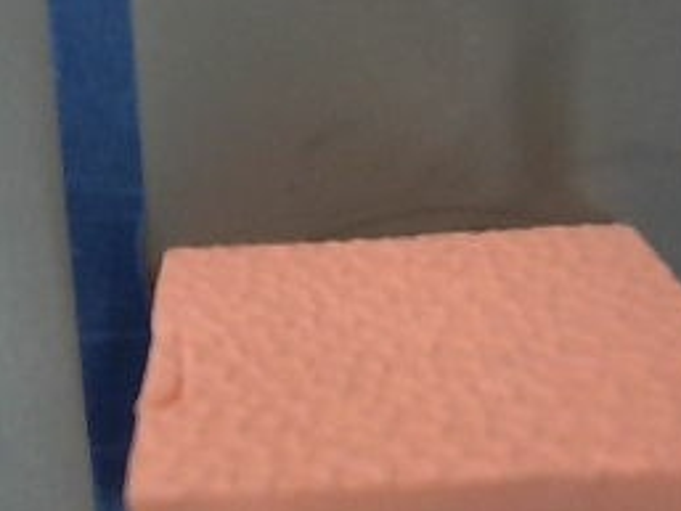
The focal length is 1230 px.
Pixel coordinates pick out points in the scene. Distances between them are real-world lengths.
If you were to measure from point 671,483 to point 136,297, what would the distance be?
0.249 feet

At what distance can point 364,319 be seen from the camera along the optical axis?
5.30 inches

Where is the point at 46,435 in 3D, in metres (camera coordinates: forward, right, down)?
(0.163, -0.039, 0.024)

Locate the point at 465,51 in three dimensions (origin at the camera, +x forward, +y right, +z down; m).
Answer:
(0.151, 0.015, -0.025)

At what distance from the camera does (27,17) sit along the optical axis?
14.5cm

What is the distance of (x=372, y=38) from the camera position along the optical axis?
0.489 feet

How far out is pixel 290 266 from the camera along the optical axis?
0.15m

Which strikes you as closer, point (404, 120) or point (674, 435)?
point (674, 435)

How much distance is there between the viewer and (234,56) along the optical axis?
149 millimetres

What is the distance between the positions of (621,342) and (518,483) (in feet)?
0.10

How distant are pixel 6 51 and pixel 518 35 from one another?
2.45 inches

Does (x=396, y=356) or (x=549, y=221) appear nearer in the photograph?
(x=396, y=356)

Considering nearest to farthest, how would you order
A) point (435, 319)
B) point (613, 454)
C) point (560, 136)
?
point (613, 454)
point (435, 319)
point (560, 136)

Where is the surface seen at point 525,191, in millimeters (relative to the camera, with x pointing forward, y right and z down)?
(157, 23, -8)

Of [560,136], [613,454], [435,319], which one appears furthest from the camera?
[560,136]

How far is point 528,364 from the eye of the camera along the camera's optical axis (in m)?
0.12

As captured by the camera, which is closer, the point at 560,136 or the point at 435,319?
the point at 435,319

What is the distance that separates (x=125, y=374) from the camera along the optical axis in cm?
16.1

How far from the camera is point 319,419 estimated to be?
11.5 centimetres

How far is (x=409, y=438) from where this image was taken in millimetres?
111

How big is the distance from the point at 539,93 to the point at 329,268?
0.03 m
